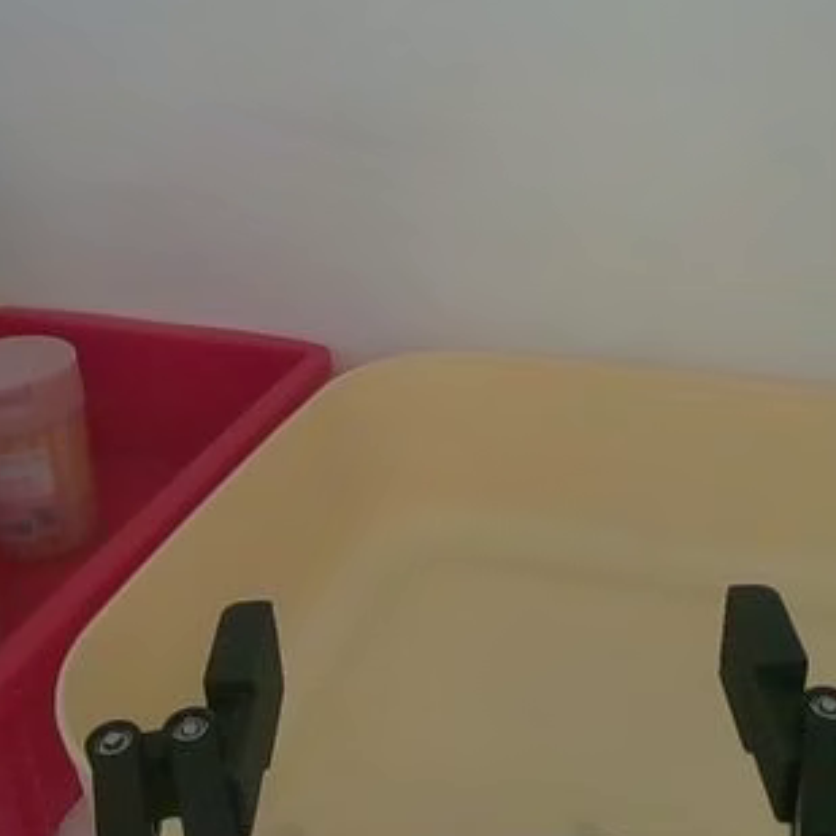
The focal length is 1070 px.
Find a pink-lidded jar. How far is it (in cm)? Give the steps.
Location: (12, 388)
Edge pixels: (3, 338), (51, 554)
Apparent size = √((51 - 3)² + (554 - 338)²) = 221 px
Real size ≈ 8.7 cm
Distance from the camera = focal length × real size / apparent size = 1070 × 8.7 / 221 = 42.1 cm
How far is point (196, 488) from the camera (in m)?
0.34
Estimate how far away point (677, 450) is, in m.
0.41
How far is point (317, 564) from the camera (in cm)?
38.8
